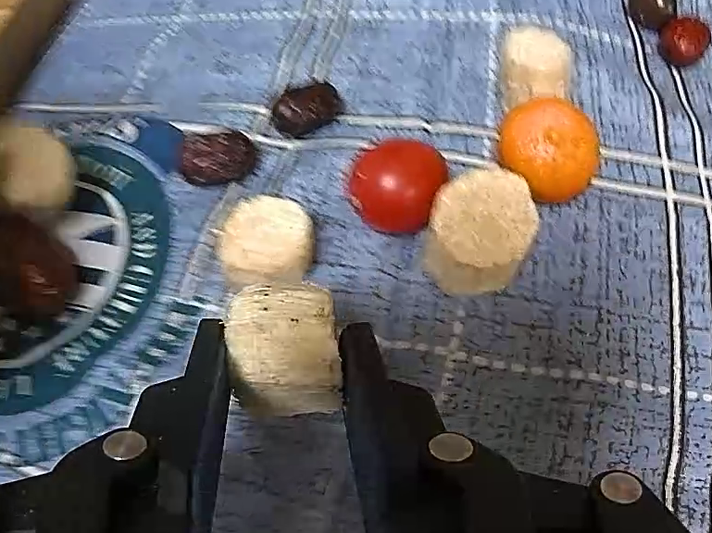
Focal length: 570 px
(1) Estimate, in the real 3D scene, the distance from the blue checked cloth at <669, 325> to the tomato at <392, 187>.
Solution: Roughly 3.8 inches.
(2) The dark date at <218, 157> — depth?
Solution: Roughly 7.8 inches.
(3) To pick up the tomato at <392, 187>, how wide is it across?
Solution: Roughly 1.0 inches.
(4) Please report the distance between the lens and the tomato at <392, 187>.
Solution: Roughly 6.4 inches.
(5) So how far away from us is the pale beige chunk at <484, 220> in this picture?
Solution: Roughly 5.9 inches.
